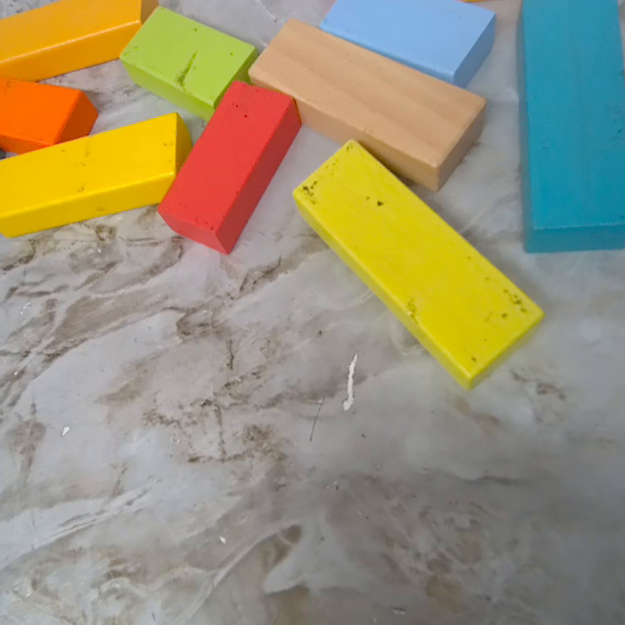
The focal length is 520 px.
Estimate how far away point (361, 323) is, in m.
0.182
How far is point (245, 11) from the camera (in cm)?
24.0
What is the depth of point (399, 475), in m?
0.164
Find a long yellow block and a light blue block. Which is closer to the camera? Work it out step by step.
Long yellow block: at (435, 281), depth: about 16.4 cm
Light blue block: at (425, 29), depth: about 19.2 cm
Comparison: 16.4 < 19.2
Closer: long yellow block
